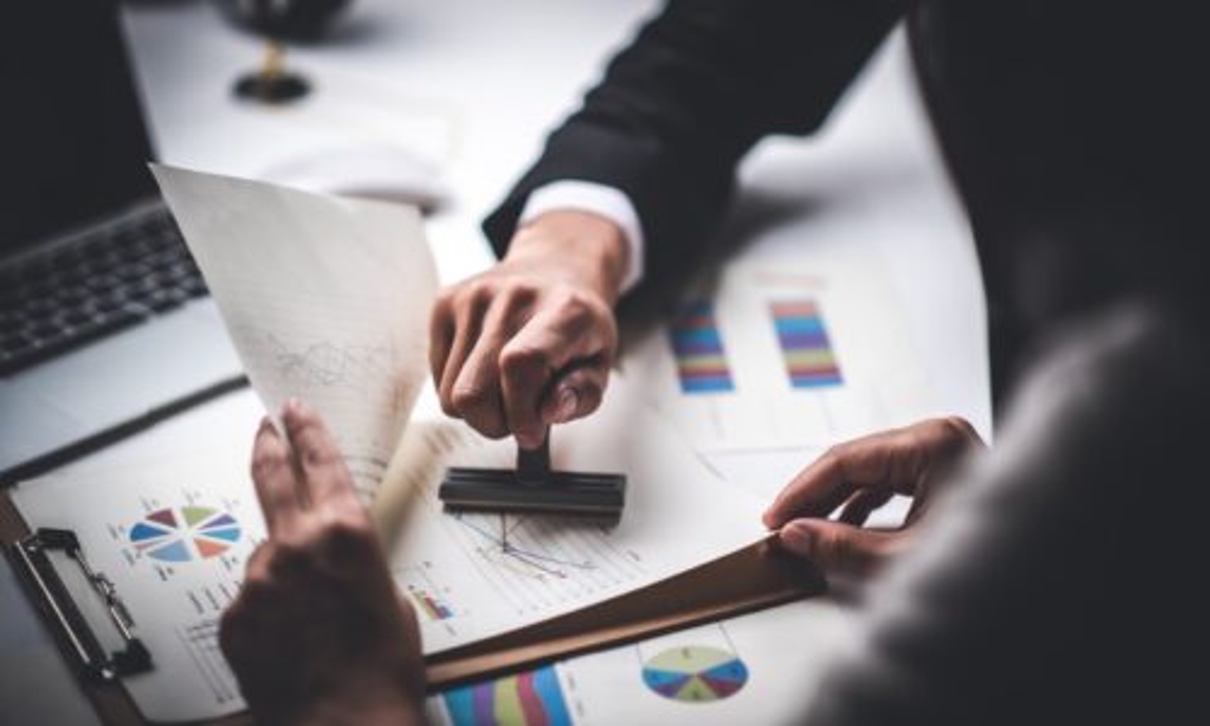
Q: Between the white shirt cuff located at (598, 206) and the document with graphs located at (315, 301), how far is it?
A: 23.6 centimeters
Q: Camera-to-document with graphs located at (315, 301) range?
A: 71.2 centimeters
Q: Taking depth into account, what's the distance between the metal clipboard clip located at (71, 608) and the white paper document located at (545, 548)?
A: 23.0 centimeters
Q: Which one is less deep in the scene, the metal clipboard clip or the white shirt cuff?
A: the metal clipboard clip
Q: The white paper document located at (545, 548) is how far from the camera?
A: 70.3 centimeters
